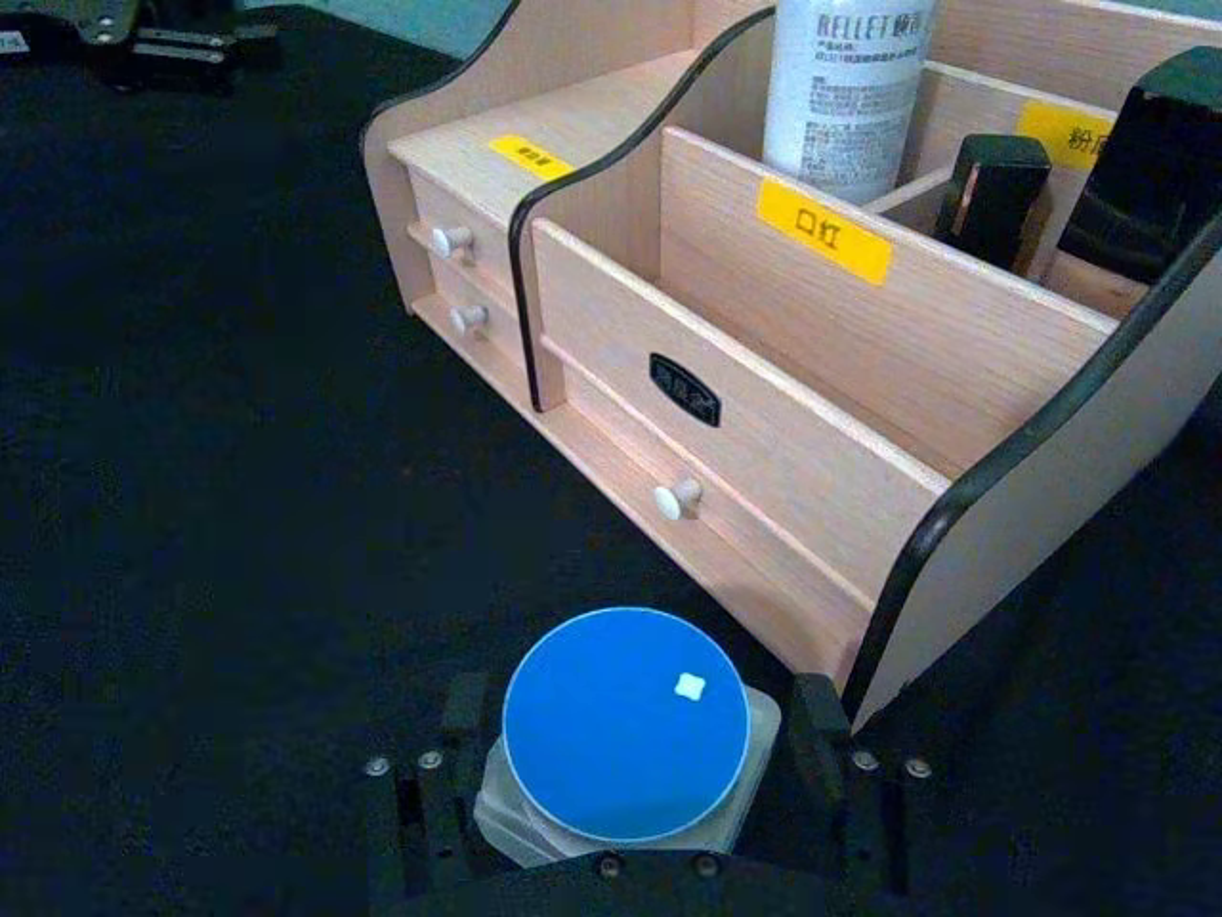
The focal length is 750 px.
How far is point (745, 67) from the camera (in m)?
0.268
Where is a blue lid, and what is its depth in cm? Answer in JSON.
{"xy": [629, 723], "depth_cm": 15.9}
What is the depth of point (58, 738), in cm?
22.4
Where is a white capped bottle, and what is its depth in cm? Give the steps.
Location: (850, 86)
Opposite edges: (767, 89), (915, 104)
Size in the image = sqrt((915 - 767)**2 + (104 - 89)**2) = 149 px
Real size ~ 4.4 cm
Distance = focal length * real size / size in the image = 750 * 4.4 / 149 = 22.1 cm
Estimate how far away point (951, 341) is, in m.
0.203
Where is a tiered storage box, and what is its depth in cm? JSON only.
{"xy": [764, 440], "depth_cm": 19.7}
